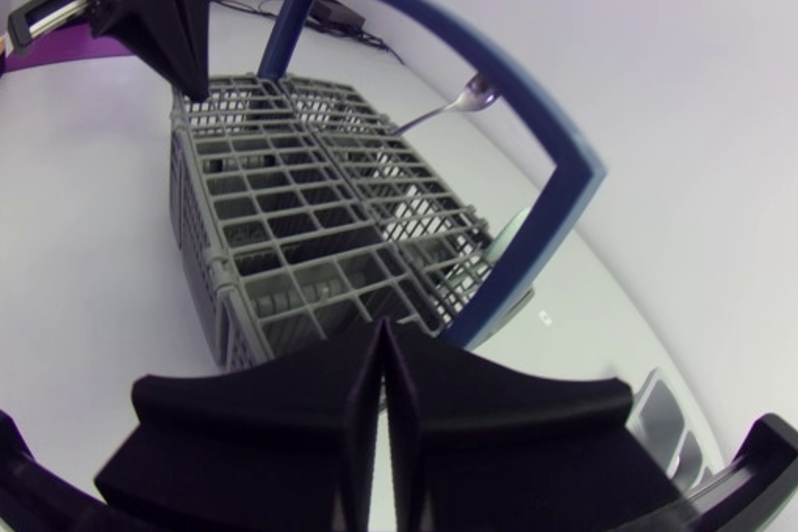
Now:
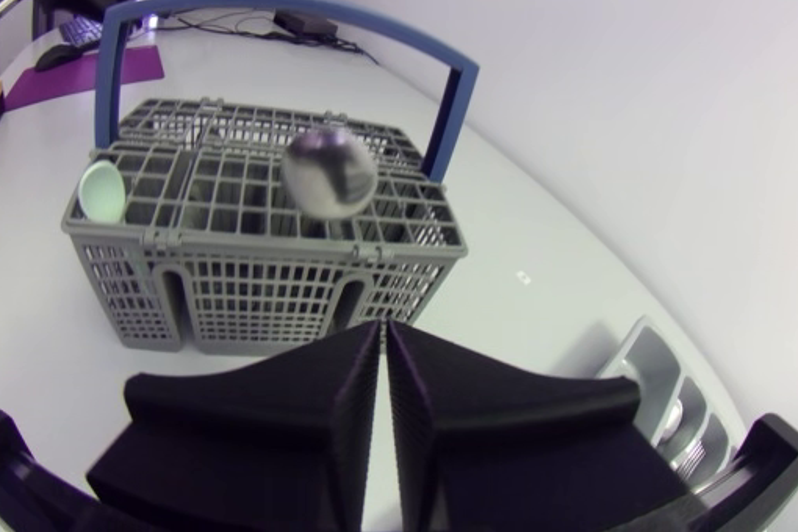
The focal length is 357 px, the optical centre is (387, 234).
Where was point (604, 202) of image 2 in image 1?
[623, 240]
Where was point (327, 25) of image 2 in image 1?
[354, 16]
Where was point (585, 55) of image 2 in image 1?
[625, 88]
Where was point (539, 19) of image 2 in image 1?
[581, 42]
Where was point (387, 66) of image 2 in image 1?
[411, 66]
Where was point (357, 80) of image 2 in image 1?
[382, 79]
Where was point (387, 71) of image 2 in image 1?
[411, 71]
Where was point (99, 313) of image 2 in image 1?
[87, 333]
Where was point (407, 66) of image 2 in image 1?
[434, 70]
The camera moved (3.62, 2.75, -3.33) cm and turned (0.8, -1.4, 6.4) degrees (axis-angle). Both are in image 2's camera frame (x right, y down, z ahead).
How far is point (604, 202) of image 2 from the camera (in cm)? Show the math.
Match in image 1: (623, 240)
Lens distortion: too large to triangulate
Depth ≈ 53.5 cm
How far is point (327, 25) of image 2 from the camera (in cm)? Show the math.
Match in image 1: (354, 16)
Lens distortion: too large to triangulate
Depth ≈ 90.8 cm
